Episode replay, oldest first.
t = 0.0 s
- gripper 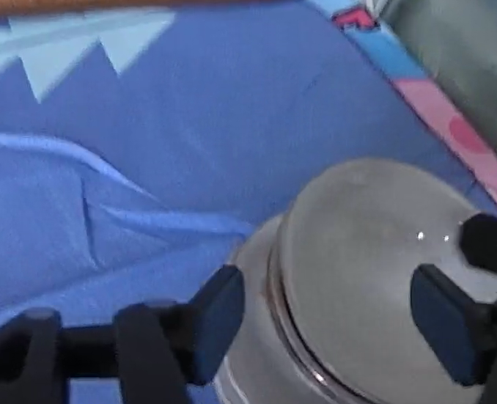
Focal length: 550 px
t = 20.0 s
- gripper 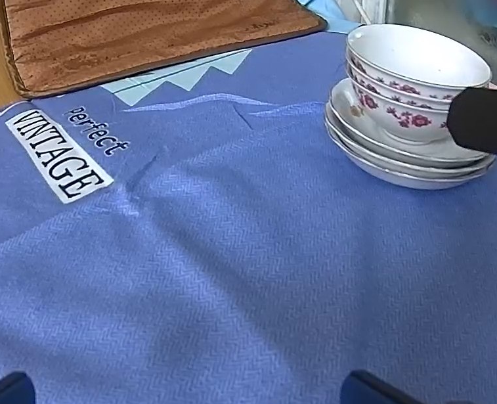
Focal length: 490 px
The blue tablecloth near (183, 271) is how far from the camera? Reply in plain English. From where the picture was taken, the blue tablecloth near (183, 271) is about 23.2 centimeters away.
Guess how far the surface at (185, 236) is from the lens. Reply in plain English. The camera's distance to the surface at (185, 236) comes out to 25.2 centimeters.
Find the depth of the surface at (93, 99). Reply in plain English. The distance between the lens and the surface at (93, 99) is 40.7 centimeters.
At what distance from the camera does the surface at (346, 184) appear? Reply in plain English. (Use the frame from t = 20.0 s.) Seen from the camera, the surface at (346, 184) lies at a depth of 28.9 centimeters.
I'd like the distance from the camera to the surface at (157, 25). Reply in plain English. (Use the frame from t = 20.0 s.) Along the camera's viewing axis, the surface at (157, 25) is 51.3 centimeters out.
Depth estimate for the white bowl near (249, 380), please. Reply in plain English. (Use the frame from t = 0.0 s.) From where the picture was taken, the white bowl near (249, 380) is about 16.8 centimeters away.
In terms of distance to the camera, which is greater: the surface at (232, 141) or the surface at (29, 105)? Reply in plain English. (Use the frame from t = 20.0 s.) Of the surface at (232, 141) and the surface at (29, 105), the one farther from the camera is the surface at (29, 105).
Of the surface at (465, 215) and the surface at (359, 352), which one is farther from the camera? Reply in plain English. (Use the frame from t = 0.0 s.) Of the pair the surface at (359, 352) and the surface at (465, 215), the one farther out is the surface at (465, 215).
